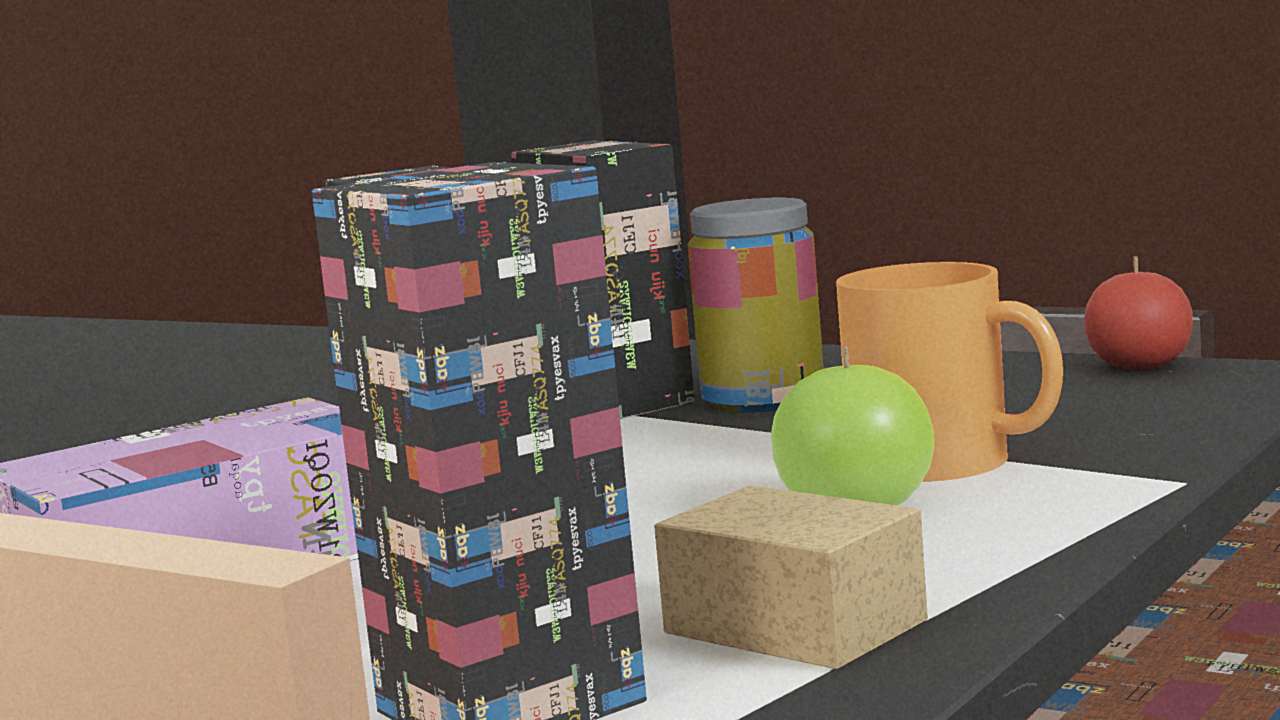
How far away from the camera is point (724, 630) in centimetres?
73.7

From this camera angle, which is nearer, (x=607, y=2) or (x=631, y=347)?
(x=631, y=347)

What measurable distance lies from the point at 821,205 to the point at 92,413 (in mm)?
2829

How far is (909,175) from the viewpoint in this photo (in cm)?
387.7

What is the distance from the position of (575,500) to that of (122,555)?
0.882ft

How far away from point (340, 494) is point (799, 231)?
0.354 m

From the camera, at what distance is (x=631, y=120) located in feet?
8.064

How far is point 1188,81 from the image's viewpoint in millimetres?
3515

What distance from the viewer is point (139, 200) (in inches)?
204.75

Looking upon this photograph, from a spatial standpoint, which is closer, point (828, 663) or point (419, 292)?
point (419, 292)

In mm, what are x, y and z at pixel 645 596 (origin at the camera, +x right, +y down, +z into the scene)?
(2, 101, 808)

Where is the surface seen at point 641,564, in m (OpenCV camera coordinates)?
(0.001, 0.092, 0.853)

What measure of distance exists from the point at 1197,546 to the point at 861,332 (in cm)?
19.1

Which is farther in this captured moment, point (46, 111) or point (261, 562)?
point (46, 111)

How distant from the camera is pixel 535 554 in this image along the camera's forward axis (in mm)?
654

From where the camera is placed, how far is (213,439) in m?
0.901

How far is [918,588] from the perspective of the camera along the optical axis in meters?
0.740
